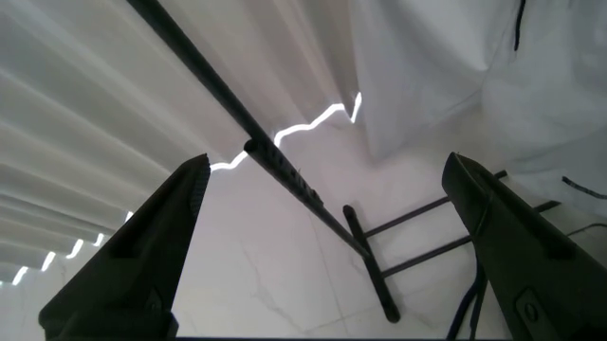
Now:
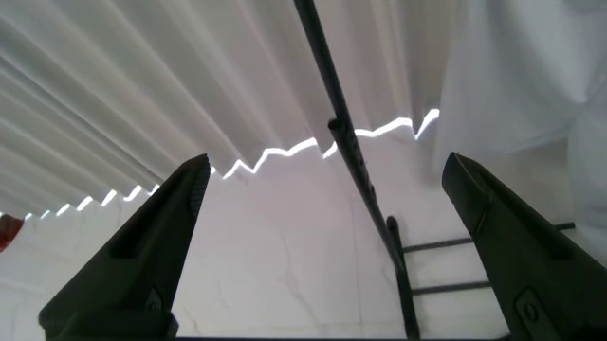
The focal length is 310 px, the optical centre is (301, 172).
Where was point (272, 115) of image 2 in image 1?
[203, 131]
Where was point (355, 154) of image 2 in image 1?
[282, 169]
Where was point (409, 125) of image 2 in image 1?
[342, 110]
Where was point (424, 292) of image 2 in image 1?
[393, 271]
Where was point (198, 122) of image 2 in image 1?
[125, 158]
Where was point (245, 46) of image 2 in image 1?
[152, 69]
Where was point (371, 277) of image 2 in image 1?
[341, 270]
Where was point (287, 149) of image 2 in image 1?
[230, 161]
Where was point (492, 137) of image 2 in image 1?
[417, 113]
